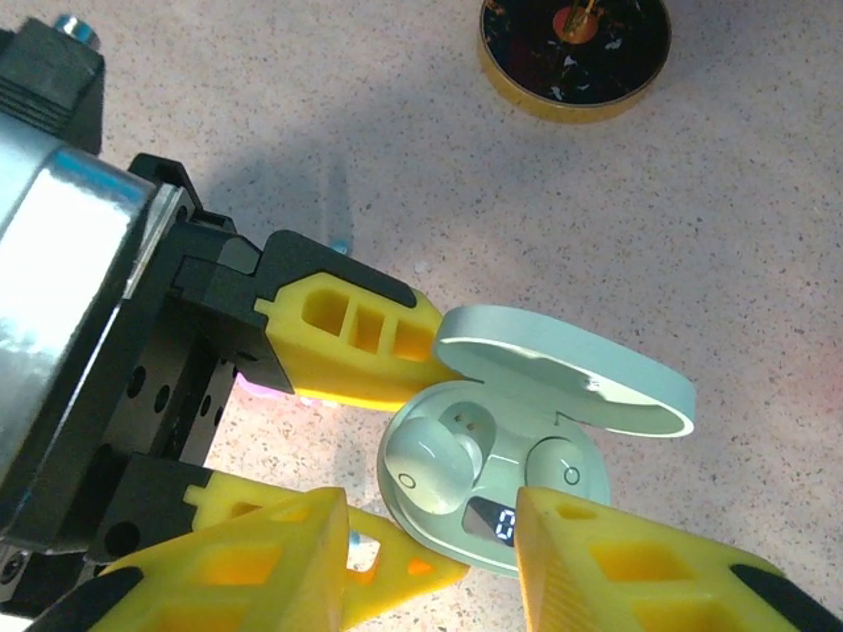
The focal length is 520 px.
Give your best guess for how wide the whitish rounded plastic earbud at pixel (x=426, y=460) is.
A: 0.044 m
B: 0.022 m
B
